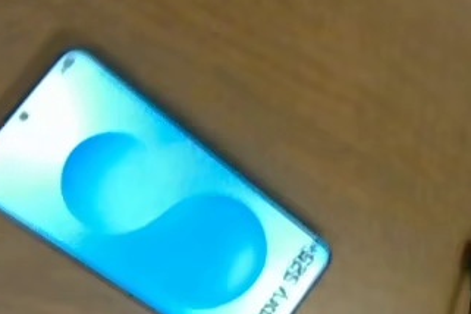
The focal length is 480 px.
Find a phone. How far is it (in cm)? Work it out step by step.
Position in the image: (88, 168)
Edge pixels: (15, 110), (292, 312)
Apparent size = √((292 − 15)² + (312 − 110)²) = 343 px
Actual size ≈ 15.9 cm
Distance from the camera = focal length × actual size / apparent size = 480 × 15.9 / 343 = 22.3 cm
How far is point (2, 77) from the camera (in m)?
0.202
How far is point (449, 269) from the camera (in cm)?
29.2
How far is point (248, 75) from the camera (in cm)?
24.0
